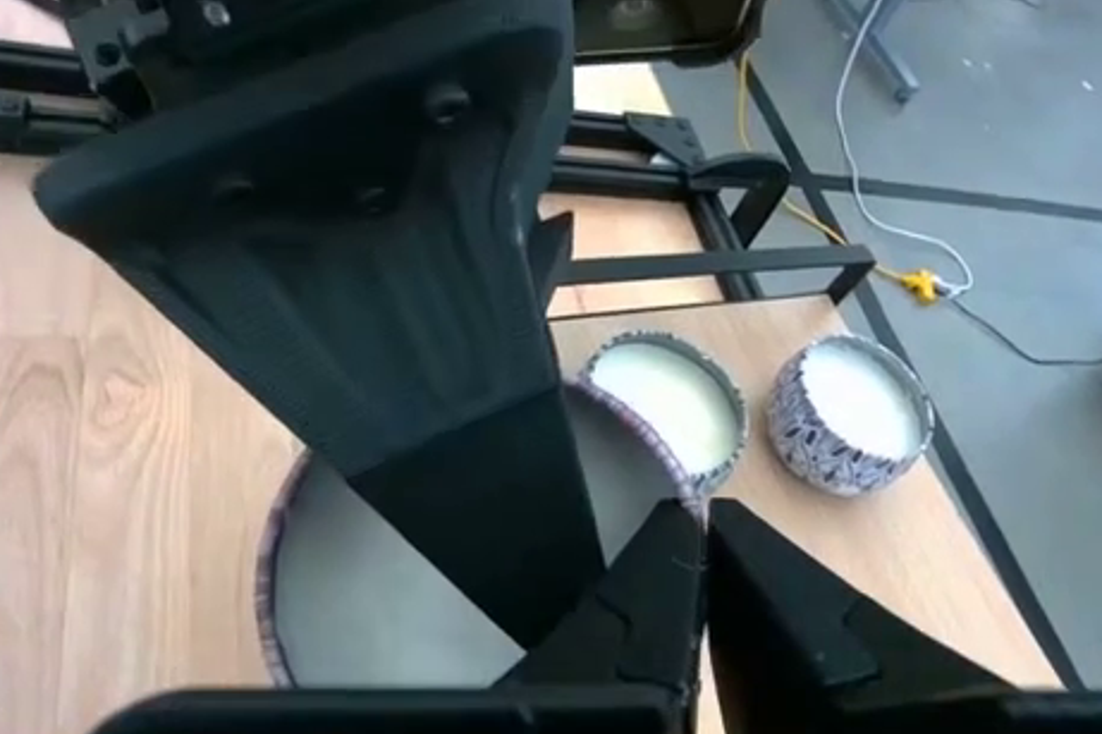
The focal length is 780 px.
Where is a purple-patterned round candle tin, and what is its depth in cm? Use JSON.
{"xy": [849, 407], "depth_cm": 29.4}
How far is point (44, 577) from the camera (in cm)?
33.1
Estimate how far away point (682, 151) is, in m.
0.60
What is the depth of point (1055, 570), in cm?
169.8
